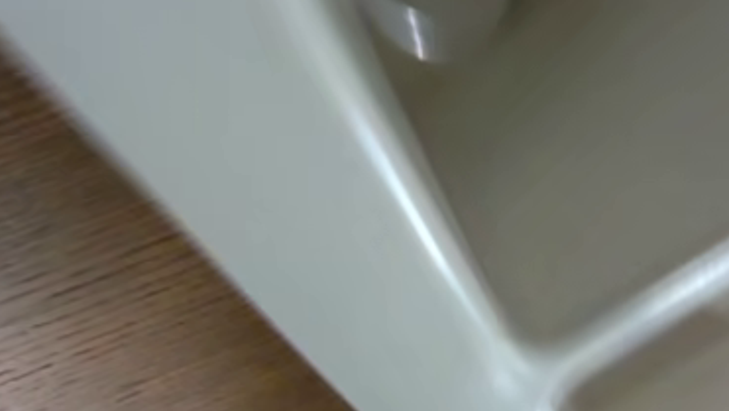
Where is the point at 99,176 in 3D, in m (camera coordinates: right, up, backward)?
(-0.040, 0.004, -0.098)

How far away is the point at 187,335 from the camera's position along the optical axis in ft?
0.386

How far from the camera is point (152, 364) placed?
11.9cm

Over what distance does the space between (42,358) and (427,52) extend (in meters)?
0.085

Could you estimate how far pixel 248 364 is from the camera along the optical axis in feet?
0.412

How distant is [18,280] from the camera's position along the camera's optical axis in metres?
0.103

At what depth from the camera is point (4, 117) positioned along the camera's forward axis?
0.295 ft

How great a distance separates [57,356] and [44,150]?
0.040 metres

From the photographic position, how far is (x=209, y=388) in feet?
0.413

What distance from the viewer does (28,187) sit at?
9.6 cm

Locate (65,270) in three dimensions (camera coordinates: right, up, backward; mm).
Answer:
(-49, -11, -104)

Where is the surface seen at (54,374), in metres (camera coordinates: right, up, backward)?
(-0.056, -0.030, -0.114)

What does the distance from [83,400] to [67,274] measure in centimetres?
2.9

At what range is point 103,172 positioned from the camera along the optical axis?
0.322 ft

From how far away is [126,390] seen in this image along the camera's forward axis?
12.0 cm
